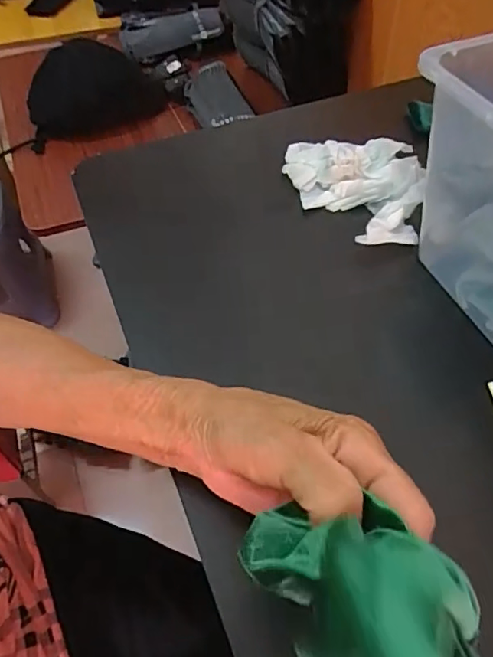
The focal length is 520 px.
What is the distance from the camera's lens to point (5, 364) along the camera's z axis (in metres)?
0.303

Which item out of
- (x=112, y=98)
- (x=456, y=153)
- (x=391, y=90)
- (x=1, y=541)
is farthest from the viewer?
(x=112, y=98)

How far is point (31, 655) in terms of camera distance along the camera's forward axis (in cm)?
33.1

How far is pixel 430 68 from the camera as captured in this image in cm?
28.4

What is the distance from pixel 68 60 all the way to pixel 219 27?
0.341 meters

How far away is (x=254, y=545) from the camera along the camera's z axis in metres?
0.197

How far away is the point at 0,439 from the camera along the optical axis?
0.843 meters

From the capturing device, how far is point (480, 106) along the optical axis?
0.255 metres

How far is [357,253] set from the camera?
1.385 feet

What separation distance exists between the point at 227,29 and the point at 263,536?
1152 millimetres

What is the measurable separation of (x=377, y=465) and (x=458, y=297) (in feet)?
0.594

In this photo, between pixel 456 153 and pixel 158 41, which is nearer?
pixel 456 153

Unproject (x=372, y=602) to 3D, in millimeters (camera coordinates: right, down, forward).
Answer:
(35, 77, 145)

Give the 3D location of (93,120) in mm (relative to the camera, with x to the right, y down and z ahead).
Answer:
(-313, -423, 1056)

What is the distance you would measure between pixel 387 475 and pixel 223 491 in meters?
0.087

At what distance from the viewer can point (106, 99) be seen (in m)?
1.020

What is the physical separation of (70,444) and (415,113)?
95.4 cm

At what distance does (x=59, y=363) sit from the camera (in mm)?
298

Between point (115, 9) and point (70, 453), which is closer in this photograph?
point (70, 453)

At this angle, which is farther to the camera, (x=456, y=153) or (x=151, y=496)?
(x=151, y=496)

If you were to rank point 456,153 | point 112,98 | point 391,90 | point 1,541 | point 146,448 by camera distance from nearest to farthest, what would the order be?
1. point 146,448
2. point 456,153
3. point 1,541
4. point 391,90
5. point 112,98

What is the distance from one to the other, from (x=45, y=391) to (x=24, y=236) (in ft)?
4.546

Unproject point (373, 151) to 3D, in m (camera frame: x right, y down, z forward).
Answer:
(0.110, -0.152, 0.446)
